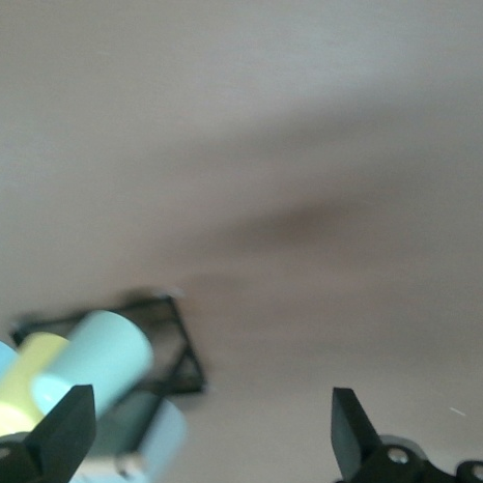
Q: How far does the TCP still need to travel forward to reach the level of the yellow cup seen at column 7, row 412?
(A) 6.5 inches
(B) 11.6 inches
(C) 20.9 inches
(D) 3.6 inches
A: (A) 6.5 inches
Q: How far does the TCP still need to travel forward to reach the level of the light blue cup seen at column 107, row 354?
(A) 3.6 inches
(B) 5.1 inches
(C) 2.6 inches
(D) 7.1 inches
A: (D) 7.1 inches
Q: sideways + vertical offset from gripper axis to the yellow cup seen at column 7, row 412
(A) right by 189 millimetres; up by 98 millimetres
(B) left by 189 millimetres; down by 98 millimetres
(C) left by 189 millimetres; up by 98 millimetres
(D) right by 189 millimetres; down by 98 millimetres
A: (B) left by 189 millimetres; down by 98 millimetres
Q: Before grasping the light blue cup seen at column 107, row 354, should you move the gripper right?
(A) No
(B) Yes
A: (A) No
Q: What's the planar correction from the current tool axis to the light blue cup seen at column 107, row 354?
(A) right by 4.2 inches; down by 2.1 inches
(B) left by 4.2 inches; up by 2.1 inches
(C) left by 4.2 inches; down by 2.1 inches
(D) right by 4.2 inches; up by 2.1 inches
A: (C) left by 4.2 inches; down by 2.1 inches
